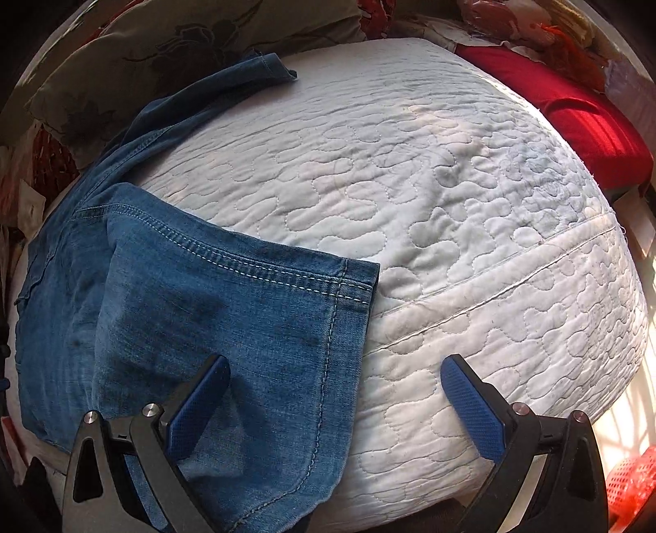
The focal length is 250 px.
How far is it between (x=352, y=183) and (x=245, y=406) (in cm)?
13.8

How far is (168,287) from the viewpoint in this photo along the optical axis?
0.108 m

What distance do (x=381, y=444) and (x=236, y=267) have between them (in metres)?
0.115

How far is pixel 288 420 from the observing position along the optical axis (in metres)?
0.102

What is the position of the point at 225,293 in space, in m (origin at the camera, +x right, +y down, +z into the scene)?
(-0.057, 0.007, 0.126)

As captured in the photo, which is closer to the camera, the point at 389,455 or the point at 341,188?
the point at 389,455

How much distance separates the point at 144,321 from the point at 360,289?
103 mm

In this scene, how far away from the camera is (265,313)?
0.119m

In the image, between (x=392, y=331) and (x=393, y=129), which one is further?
(x=393, y=129)

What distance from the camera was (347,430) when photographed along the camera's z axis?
0.095 metres

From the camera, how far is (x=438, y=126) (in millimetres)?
161

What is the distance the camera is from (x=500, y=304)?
0.112m

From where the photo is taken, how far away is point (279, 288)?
0.395 feet

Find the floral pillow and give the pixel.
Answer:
(135, 37)

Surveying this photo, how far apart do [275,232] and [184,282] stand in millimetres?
59

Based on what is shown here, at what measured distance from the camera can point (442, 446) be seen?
9.4cm

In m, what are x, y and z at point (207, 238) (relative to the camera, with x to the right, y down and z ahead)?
(-0.075, -0.025, 0.135)

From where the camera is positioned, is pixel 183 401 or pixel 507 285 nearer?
pixel 183 401
